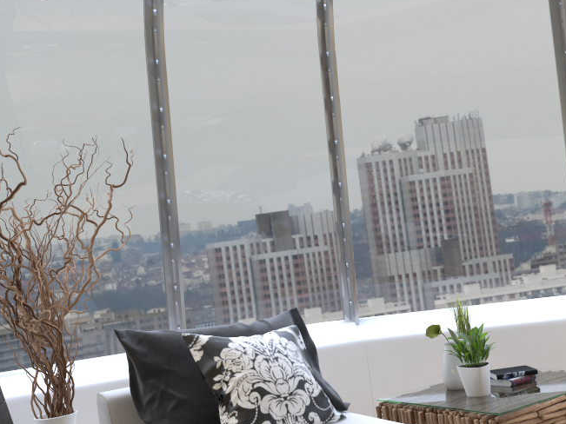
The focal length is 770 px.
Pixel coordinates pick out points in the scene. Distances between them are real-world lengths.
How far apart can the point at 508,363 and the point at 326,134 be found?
1.98 metres

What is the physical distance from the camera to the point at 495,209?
209 inches

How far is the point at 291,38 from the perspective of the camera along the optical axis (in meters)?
5.23

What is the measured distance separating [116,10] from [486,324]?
10.1ft

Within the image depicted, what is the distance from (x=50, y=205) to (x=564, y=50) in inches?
134

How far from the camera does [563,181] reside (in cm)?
516

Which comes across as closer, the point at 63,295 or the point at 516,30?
the point at 63,295

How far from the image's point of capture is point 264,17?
513 cm

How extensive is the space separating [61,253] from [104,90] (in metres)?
1.09

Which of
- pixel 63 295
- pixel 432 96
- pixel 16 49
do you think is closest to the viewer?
pixel 63 295

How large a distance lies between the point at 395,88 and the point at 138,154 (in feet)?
5.84

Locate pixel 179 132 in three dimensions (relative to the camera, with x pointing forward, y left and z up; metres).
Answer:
(5.13, 0.68, 0.52)

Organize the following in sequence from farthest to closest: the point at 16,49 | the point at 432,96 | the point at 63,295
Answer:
the point at 432,96, the point at 16,49, the point at 63,295

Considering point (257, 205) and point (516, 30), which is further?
point (257, 205)

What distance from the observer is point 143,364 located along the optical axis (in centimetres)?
358

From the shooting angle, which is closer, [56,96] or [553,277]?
[56,96]

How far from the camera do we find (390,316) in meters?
5.58

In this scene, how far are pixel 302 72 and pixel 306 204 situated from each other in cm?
92

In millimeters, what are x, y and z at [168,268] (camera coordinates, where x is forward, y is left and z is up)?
(5256, 781, -389)

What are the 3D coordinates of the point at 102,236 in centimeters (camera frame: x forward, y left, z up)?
(511, 119, -16)

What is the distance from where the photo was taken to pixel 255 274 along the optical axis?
5.48m

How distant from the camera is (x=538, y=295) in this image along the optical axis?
539 centimetres

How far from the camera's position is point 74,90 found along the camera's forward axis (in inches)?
192
